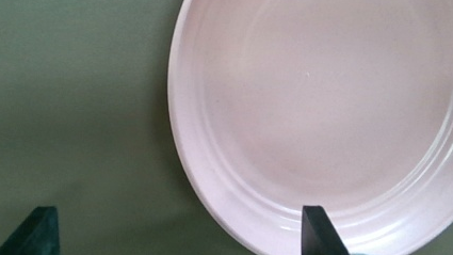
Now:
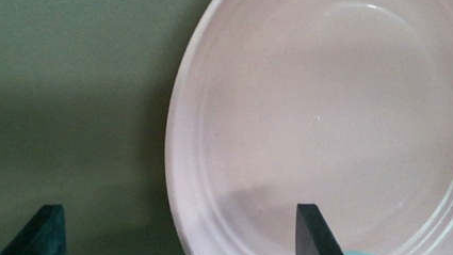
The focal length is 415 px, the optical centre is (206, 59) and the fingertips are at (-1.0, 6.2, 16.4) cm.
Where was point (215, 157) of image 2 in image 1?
[219, 120]
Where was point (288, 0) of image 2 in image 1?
out of view
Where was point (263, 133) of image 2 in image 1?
[260, 94]
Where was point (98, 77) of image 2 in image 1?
[106, 67]
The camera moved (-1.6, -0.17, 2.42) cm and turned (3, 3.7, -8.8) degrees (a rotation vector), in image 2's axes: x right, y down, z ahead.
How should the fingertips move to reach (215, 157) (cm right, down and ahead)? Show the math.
Match in image 1: (219, 120)
Lens distortion: small
With the camera's turn undone = (219, 120) rotated by (-3, -3.7, 8.8) degrees = (181, 142)
Parallax in x = 181 - 215 = -34 px
Pixels from centre = 181 - 206 = -25 px
Depth = (focal length · move right - pixels from centre · move ahead) / parallax = (415 · (-1.6) - (-25) · 2.42) / (-34) = (-664 - (-60.5)) / (-34) = -603.5 / (-34) = 17.8 cm
Right of the camera = (x - centre x) · depth / focal length = (215 - 206) · 17.8 / 415 = 0.4 cm
Down from the camera = (y - centre y) · depth / focal length = (157 - 59) · 17.8 / 415 = 4.2 cm
From the fingertips = (right, down, depth) - fingertips = (0.4, 4.2, 17.8) - (-1.0, 6.2, 16.4) = (1.4, -2.0, 1.4) cm
Between the fingers? no
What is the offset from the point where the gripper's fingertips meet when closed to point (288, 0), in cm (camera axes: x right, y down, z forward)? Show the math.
Match in image 1: out of view, so can't triangulate
Estimated depth ≈ 18.4 cm
Right of the camera = (x - centre x) · depth / focal length = (288 - 206) · 18.4 / 415 = 3.6 cm
Down from the camera = (y - centre y) · depth / focal length = (0 - 59) · 18.4 / 415 = -2.6 cm
From the fingertips = (right, down, depth) - fingertips = (3.6, -2.6, 18.4) - (-1.0, 6.2, 16.4) = (4.6, -8.8, 2.0) cm
Between the fingers? no
